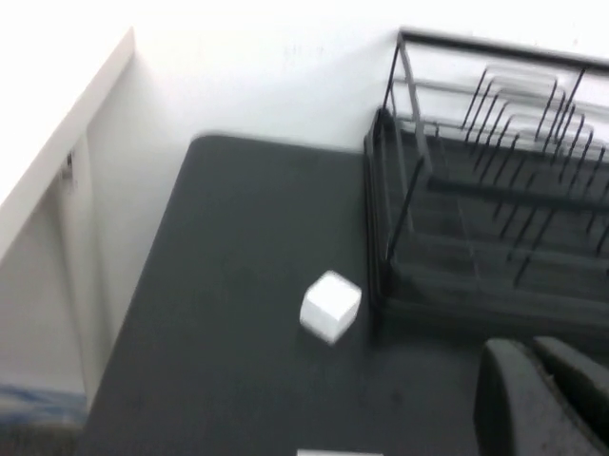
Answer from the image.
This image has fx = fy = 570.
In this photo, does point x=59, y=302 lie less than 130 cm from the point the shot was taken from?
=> yes
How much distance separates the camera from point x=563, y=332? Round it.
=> 52 cm
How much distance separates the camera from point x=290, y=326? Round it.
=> 49 cm
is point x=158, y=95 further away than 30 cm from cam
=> yes
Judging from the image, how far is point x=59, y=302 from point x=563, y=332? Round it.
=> 71 cm
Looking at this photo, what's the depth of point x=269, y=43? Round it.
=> 65 cm
